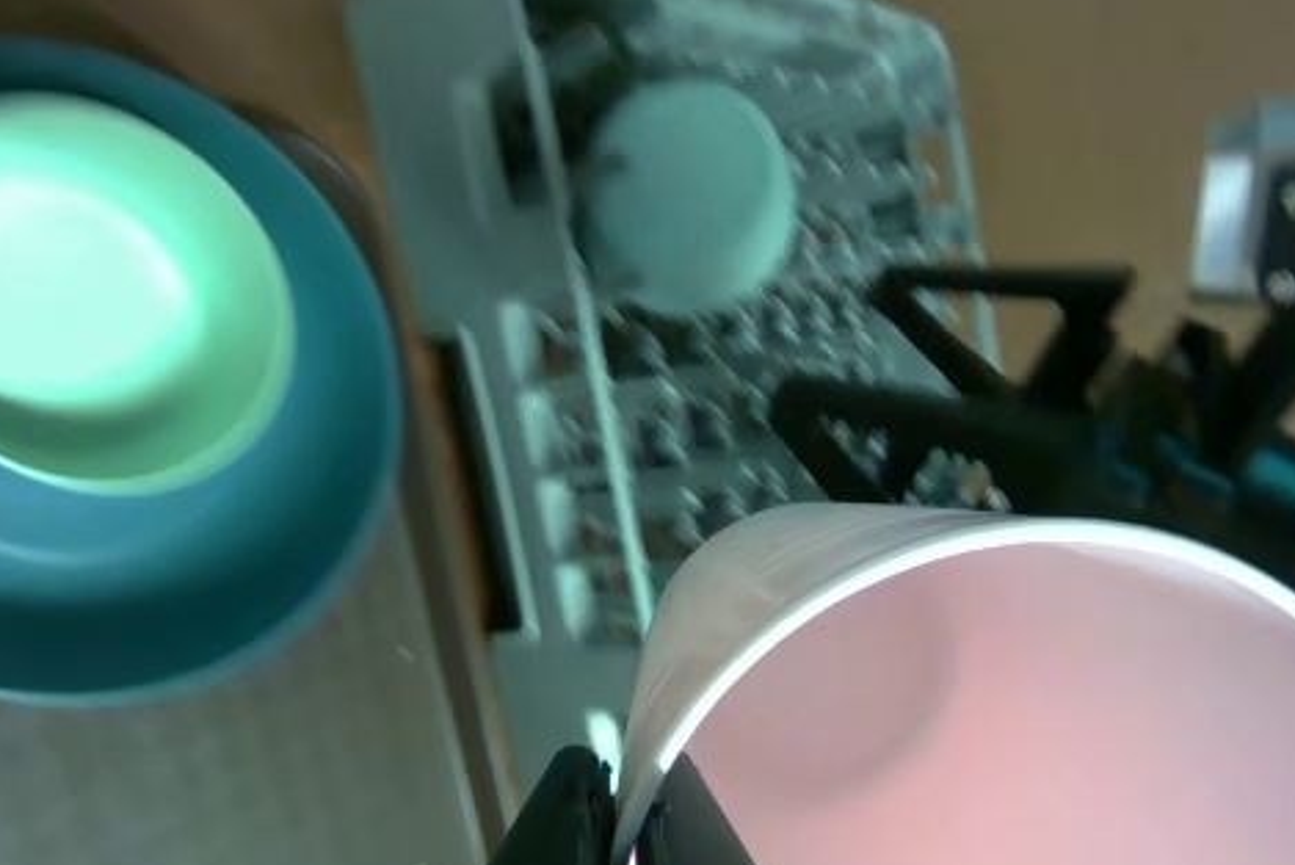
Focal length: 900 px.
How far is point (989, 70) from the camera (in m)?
0.826
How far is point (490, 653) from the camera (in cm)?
44.3
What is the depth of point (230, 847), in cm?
34.2
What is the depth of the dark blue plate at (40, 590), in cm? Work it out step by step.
Actual span ≈ 20.0 cm
Edges: (63, 45), (63, 700)
Span in the image = 700 − 45 = 655 px
Depth = focal length × actual span ÷ span in the image = 900 × 20.0 ÷ 655 = 27.5 cm
